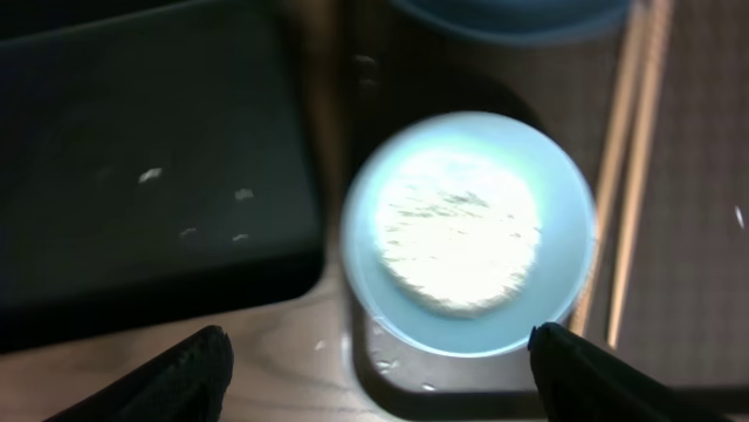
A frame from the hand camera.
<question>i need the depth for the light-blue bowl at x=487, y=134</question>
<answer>Roughly 19.3 centimetres</answer>
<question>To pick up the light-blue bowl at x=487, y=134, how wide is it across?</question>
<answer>Roughly 12.5 centimetres</answer>
